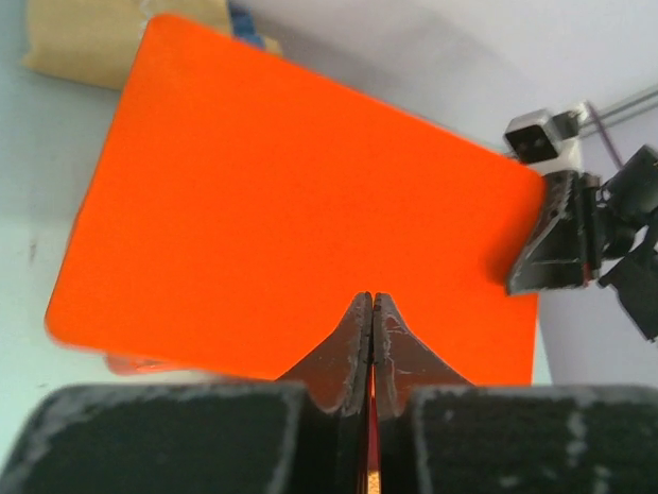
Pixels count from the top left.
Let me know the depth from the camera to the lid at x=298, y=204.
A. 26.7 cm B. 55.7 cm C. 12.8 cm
A.
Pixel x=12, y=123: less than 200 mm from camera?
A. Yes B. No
B.
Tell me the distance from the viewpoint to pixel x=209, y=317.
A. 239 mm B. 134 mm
A.
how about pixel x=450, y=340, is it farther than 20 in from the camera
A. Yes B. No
B.
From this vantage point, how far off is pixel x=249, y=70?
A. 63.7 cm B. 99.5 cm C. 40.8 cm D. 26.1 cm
D.
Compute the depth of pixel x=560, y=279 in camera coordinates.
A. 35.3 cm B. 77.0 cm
A.
